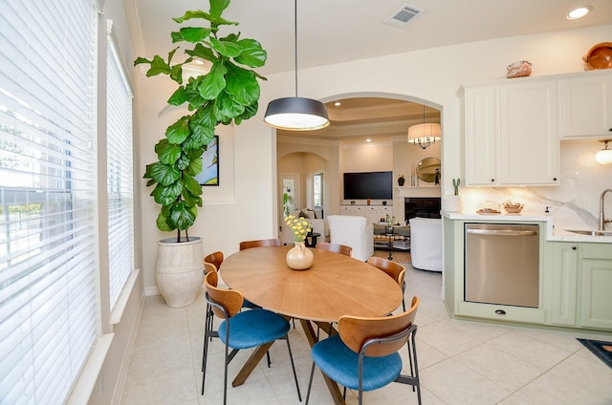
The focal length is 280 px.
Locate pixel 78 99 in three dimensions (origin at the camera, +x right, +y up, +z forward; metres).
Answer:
(-1.03, 0.47, 1.29)

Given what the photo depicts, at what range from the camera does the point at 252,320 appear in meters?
1.94

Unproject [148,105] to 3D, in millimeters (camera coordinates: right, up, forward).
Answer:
(-1966, 1213, 3525)

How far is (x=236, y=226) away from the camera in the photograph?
399cm

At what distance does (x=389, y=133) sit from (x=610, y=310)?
5832 millimetres

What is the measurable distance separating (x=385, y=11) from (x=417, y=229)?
10.2ft

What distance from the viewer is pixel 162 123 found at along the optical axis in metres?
3.75

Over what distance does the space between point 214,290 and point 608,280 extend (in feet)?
10.7

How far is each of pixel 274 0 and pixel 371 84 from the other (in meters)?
1.60

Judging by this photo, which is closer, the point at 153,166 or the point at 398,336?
the point at 398,336

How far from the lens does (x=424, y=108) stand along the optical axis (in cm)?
627

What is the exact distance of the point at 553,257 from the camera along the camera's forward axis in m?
2.58

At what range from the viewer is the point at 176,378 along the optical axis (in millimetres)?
2016

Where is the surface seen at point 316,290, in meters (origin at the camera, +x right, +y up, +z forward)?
(0.06, -0.51, 1.63)

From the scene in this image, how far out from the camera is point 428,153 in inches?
300

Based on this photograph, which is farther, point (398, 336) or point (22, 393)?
point (398, 336)

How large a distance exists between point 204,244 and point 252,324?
223 centimetres

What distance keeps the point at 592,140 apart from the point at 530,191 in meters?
0.74

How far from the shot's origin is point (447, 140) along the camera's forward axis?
3.35 m

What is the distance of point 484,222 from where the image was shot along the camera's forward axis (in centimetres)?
272

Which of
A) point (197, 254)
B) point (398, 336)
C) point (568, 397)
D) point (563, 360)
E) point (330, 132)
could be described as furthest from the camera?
point (330, 132)

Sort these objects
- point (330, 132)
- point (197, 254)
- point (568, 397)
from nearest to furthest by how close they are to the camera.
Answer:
point (568, 397) < point (197, 254) < point (330, 132)
